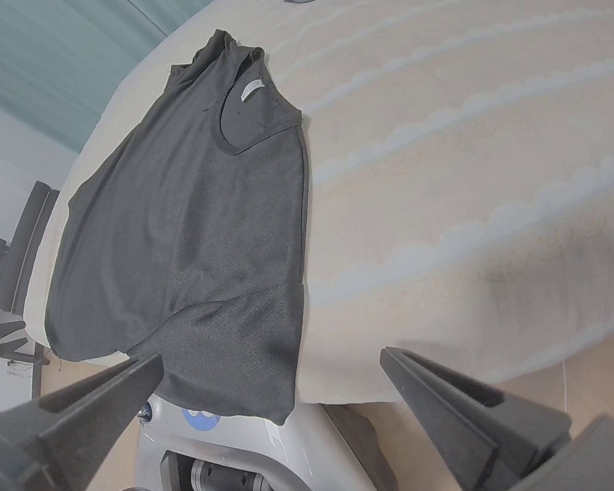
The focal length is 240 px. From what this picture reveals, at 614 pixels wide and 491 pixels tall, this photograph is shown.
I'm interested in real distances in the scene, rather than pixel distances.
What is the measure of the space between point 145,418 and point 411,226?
0.521 m

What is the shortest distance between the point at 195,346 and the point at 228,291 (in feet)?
0.151

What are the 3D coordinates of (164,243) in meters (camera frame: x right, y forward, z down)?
(-0.132, 0.199, -0.001)

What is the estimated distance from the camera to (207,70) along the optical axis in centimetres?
30.8

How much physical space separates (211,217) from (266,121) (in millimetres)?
99

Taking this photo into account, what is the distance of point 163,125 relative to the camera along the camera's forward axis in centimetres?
30.5

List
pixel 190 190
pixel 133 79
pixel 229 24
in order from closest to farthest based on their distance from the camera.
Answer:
pixel 190 190
pixel 229 24
pixel 133 79

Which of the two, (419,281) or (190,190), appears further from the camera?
(190,190)

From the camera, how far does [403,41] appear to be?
6.82 inches

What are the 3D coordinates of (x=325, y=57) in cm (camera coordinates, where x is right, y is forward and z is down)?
(2.6, 20.7, -19.1)

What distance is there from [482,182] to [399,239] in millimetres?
57

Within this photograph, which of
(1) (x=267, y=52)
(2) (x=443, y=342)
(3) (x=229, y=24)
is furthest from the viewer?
(3) (x=229, y=24)

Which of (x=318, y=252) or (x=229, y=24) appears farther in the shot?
(x=229, y=24)

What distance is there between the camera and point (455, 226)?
11.6 centimetres

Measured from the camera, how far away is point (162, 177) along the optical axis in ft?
0.813

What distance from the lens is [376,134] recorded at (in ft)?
0.506

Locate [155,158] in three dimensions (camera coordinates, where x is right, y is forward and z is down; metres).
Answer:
(-0.205, 0.276, -0.120)

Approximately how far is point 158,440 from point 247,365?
0.401 metres

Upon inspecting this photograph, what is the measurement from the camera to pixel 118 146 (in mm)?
394

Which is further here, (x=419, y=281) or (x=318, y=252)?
(x=318, y=252)

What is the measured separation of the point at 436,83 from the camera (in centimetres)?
14.7

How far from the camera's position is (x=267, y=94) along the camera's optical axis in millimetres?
210

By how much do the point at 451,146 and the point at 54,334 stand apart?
61.5 centimetres
